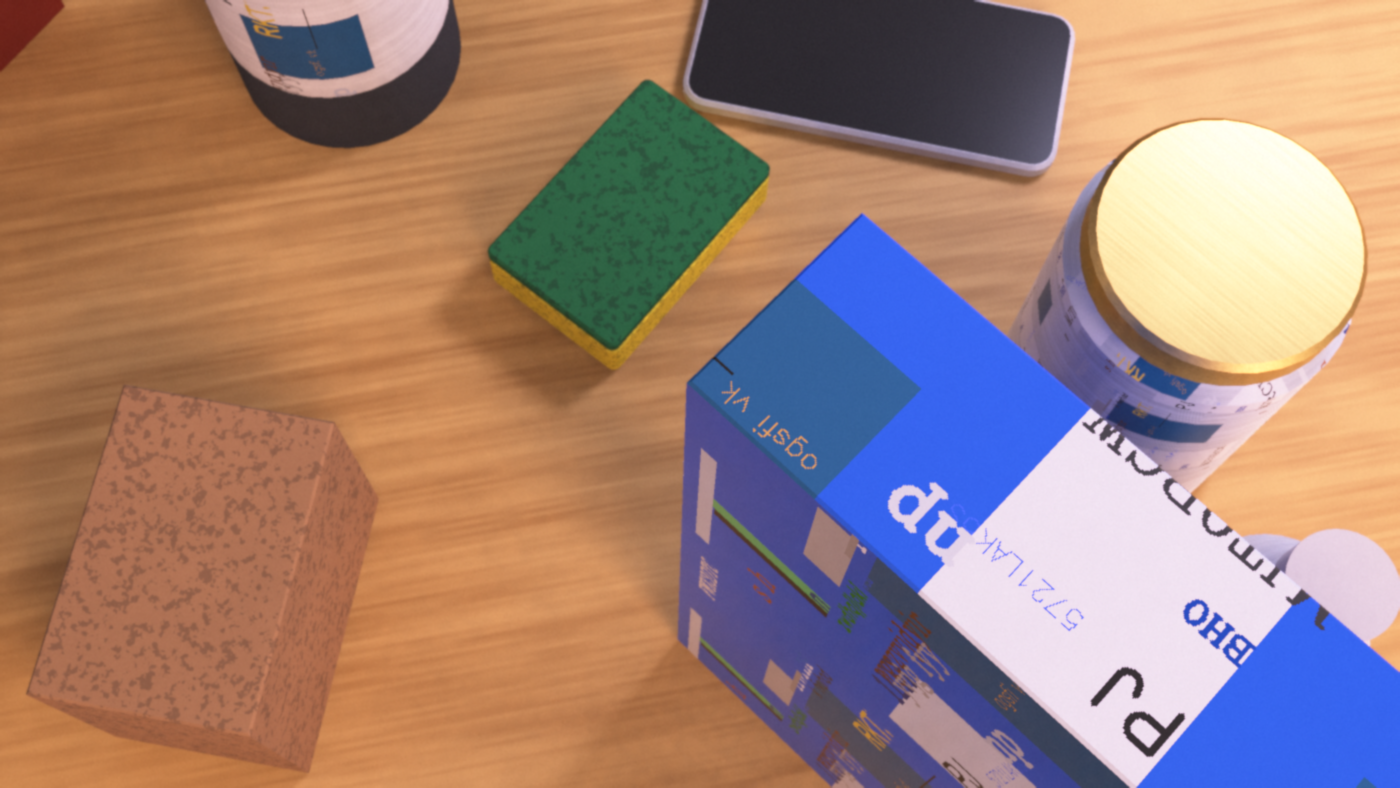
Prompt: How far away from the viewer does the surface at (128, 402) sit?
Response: 530 mm

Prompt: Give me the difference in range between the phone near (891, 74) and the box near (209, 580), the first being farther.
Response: 155 mm

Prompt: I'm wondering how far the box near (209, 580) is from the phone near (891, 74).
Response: 329 mm

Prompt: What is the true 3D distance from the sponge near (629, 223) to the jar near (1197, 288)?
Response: 220 mm

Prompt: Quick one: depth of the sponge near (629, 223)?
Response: 622 mm

